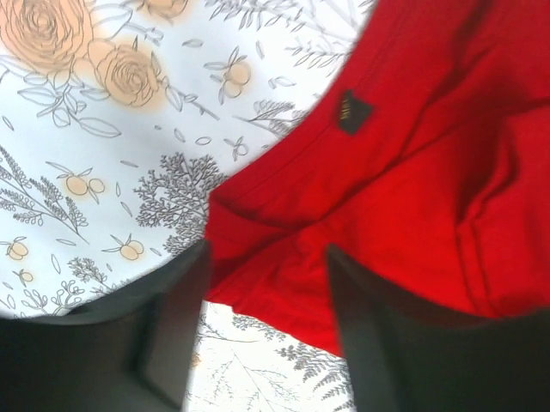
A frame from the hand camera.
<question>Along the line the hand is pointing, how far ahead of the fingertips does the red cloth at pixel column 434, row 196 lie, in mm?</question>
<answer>38mm.</answer>
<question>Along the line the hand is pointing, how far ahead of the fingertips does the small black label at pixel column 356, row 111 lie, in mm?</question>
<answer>59mm.</answer>
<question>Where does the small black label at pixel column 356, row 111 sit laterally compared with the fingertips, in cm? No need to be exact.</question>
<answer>4cm right.</answer>
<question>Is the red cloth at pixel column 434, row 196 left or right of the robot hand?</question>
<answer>Right.</answer>
